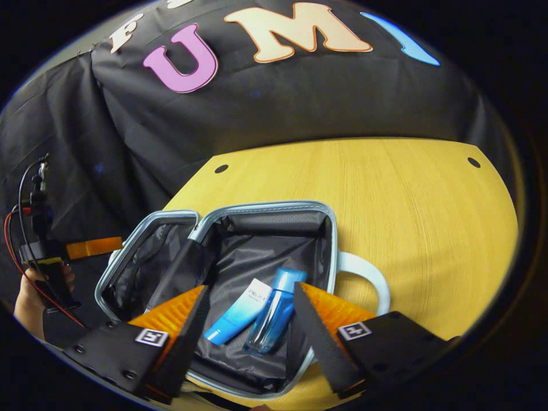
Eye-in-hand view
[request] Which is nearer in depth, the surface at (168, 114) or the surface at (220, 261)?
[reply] surface at (220, 261)
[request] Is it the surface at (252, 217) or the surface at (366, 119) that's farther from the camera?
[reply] surface at (366, 119)
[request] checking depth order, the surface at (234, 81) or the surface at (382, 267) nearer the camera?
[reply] surface at (382, 267)
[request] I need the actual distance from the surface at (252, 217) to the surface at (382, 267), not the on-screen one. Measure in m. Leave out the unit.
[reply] 0.242
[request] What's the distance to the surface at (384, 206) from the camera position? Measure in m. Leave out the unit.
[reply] 0.323
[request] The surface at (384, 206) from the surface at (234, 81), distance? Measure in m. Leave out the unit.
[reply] 0.561
